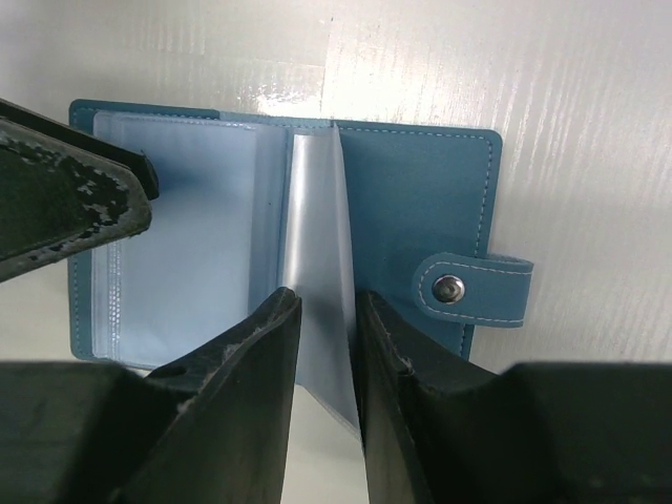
**Question:** How far apart, point to point, are point x=42, y=78 and point x=460, y=324? Answer in centimeters. Answer in JSON.
**Answer:** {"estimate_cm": 19.7}

**Question:** Judge whether point x=298, y=361 lies more than 22 cm away from the camera. Answer in JSON.
**Answer:** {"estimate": false}

**Question:** I need to know: is point x=196, y=202 nearer the camera than point x=23, y=117 is? Answer in JSON.
**Answer:** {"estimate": false}

**Question:** Is point x=287, y=86 more distant from the camera than 30 cm? Answer in JSON.
**Answer:** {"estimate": false}

**Question:** Estimate the distance from the camera to point x=460, y=324. Answer in centimeters. Answer in JSON.
**Answer:** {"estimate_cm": 15.1}

**Question:** what is distance of point x=42, y=78 to the camera
Answer in centimeters. Answer in JSON.
**Answer:** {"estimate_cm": 16.8}

**Question:** depth from camera for point x=505, y=152
Answer in centimeters. Answer in JSON.
**Answer:** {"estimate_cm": 14.4}

